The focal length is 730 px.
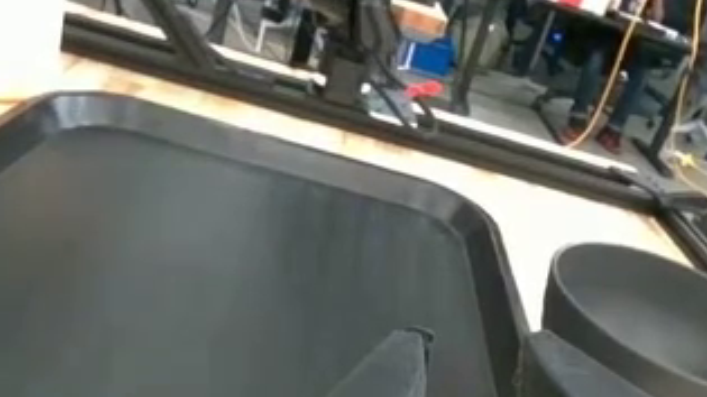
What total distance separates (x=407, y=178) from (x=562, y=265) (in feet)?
0.710

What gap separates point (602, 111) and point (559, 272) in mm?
3951

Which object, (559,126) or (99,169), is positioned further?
(559,126)

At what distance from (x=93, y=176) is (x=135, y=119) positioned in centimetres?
10.2

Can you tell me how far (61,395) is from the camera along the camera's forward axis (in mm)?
313

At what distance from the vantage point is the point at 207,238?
1.538 feet

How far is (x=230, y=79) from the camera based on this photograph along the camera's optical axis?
0.742 m

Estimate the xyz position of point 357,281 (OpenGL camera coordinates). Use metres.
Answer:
(0.004, -0.053, -0.468)

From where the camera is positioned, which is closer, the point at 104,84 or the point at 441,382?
the point at 441,382

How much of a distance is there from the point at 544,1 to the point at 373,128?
10.587ft

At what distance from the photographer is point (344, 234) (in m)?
0.528

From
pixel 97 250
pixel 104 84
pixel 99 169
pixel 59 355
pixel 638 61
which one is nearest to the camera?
pixel 59 355

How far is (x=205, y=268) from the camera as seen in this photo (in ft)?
1.437

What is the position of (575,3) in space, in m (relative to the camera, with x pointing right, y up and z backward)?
(1.111, 0.970, -3.628)

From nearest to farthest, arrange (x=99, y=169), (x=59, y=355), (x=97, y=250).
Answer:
1. (x=59, y=355)
2. (x=97, y=250)
3. (x=99, y=169)

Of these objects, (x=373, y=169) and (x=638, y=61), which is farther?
(x=638, y=61)

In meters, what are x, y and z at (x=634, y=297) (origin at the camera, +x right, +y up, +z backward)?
(0.179, -0.063, -0.449)

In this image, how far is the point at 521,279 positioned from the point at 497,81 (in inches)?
148.54

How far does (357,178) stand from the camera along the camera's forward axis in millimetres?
607

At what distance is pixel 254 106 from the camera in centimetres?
73.3

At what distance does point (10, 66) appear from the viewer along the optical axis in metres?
0.584

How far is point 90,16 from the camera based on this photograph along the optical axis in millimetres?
815

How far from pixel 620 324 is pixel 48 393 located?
32.4 centimetres
